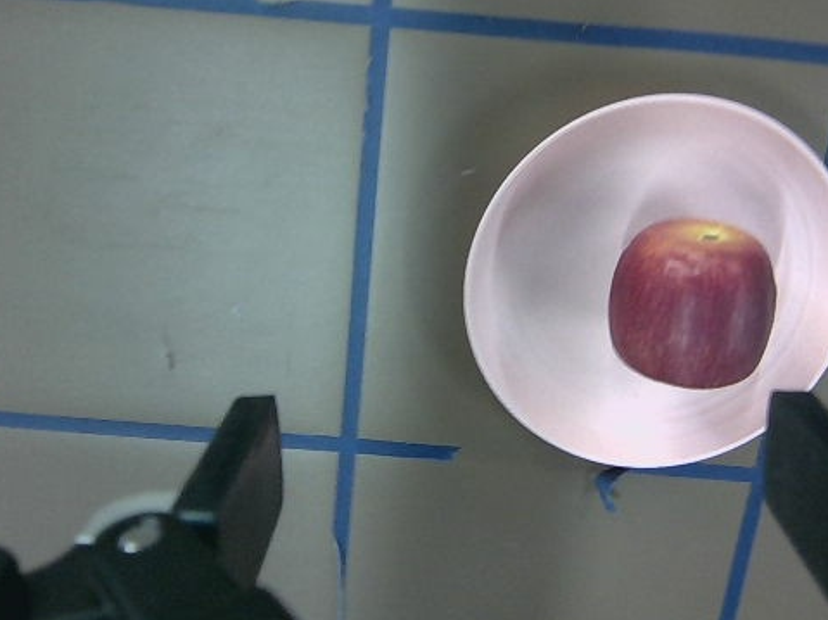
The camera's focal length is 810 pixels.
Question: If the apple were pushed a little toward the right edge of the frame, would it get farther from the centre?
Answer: Yes.

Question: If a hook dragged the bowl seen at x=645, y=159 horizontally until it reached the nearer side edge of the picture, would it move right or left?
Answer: Right.

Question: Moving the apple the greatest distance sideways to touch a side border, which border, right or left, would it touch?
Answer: Left.

